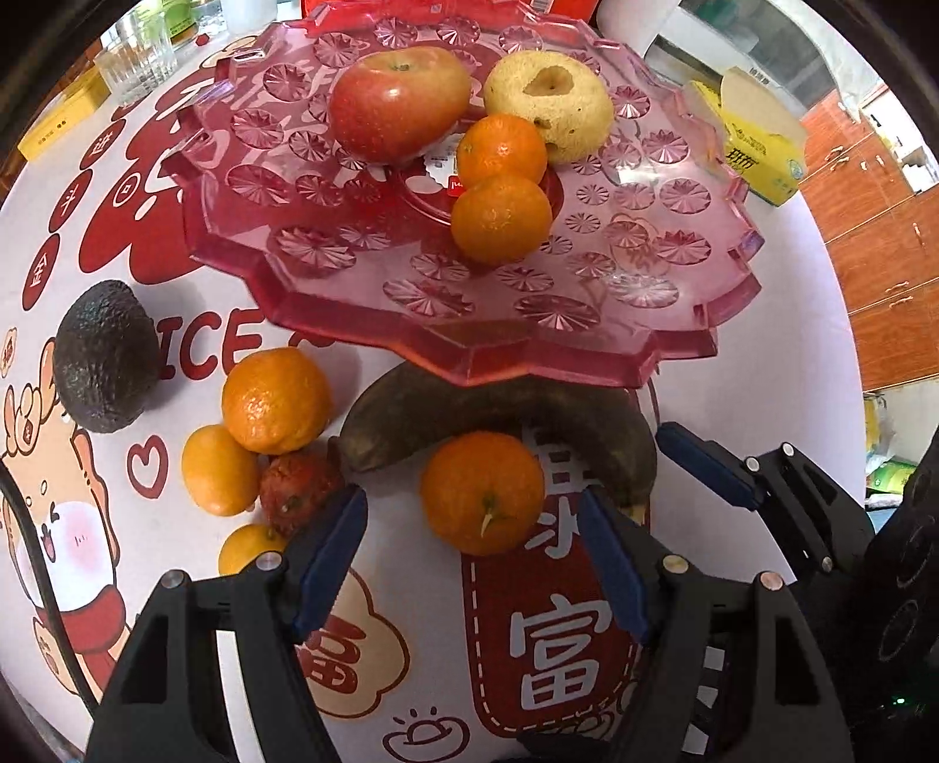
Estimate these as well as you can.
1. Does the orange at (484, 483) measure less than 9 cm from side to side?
Yes
